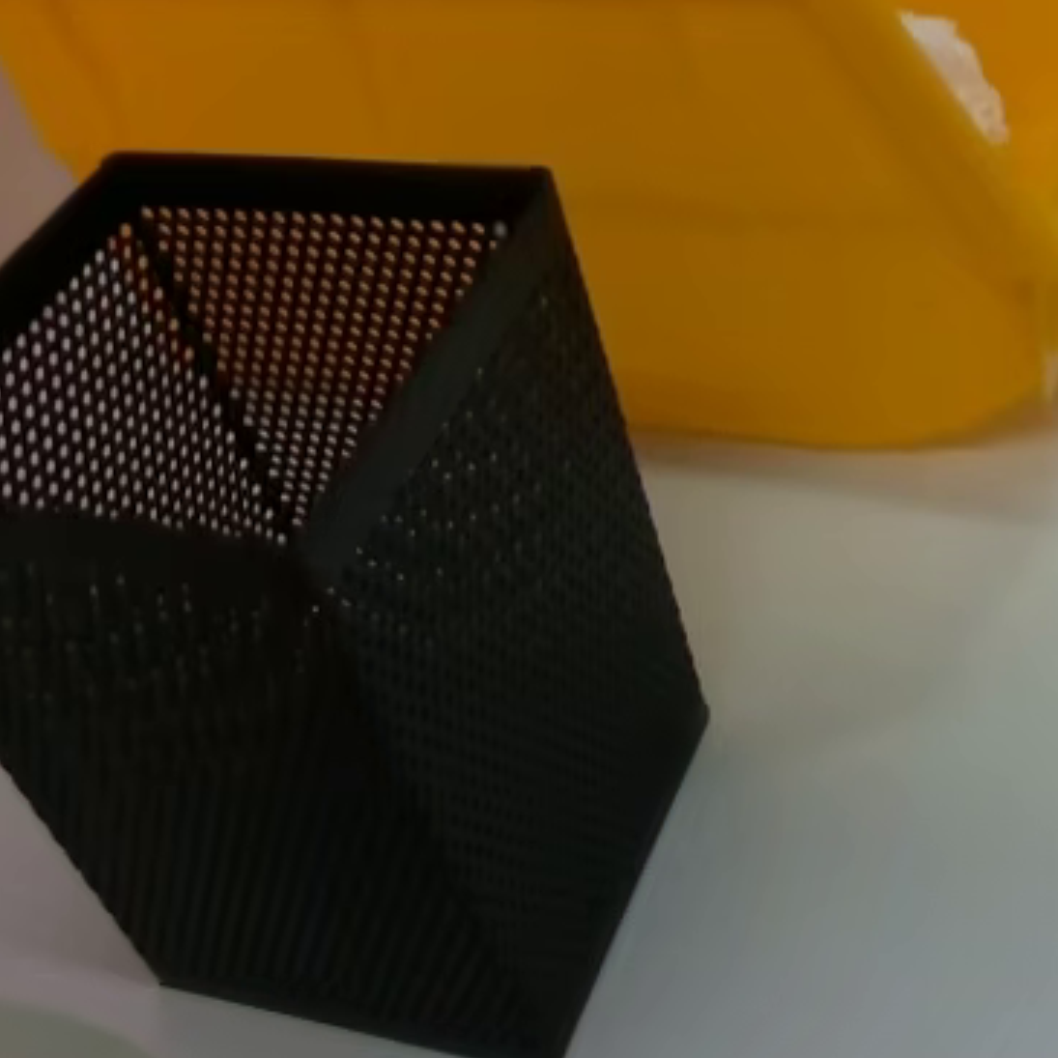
1. Grasp planning: width of the trash can at (247, 508) in cm?
That'd be about 9.9 centimeters.
2. How far from the camera would you say the trash can at (247, 508) is in cm?
It's about 29.2 centimeters away.
